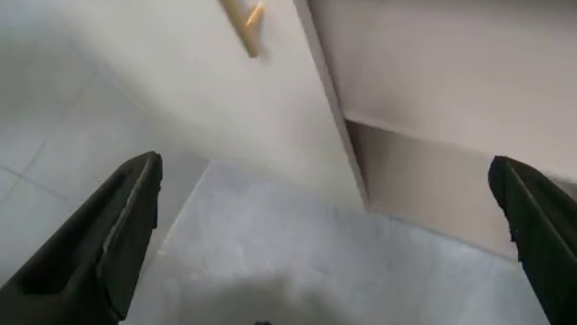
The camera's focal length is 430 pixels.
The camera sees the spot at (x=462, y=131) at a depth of 0.464 m.
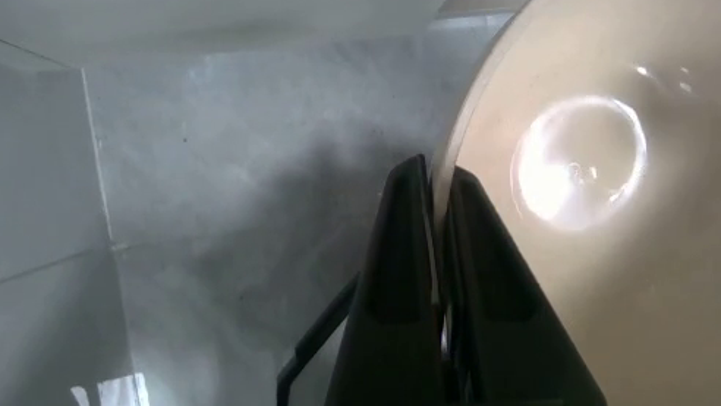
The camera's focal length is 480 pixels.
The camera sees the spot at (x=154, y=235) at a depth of 0.644 m.
